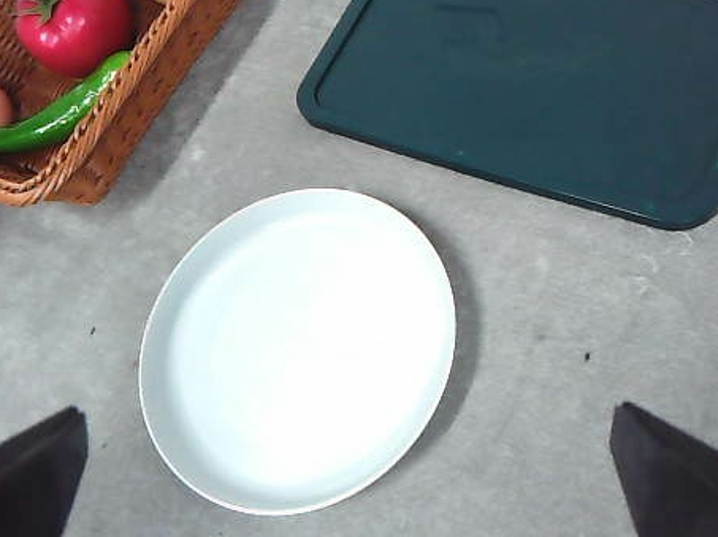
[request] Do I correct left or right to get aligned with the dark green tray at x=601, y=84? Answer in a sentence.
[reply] In this image, the dark green tray sits on the gripper's right.
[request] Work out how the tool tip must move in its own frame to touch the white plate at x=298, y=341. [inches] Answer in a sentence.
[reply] In the end effector's own frame, reaching the white plate at x=298, y=341 takes a move of 1.1 inches left, 4.8 inches down and 10.2 inches forward.
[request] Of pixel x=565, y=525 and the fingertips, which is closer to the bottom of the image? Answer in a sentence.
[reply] Pixel x=565, y=525 is nearer the bottom of the image than the fingertips.
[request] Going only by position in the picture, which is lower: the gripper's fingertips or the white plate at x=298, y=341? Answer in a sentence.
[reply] In the picture, the gripper's fingertips appear lower than the white plate at x=298, y=341.
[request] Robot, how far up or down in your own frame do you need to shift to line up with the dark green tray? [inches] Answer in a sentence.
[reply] From the hand camera's perspective, the dark green tray is offset from the gripper centerline by 0.6 inches up.
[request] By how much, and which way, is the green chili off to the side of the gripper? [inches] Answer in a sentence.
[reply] The side-to-side move that centers the gripper on the green chili is 7.9 inches left.
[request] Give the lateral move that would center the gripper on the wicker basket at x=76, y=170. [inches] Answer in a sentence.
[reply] The left/right displacement of the wicker basket relative to the tool tip is 6.9 inches left.
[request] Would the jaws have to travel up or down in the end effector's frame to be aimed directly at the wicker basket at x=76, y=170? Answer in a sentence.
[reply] For pointing at the wicker basket at x=76, y=170, the required vertical shift in the end effector's frame is down.
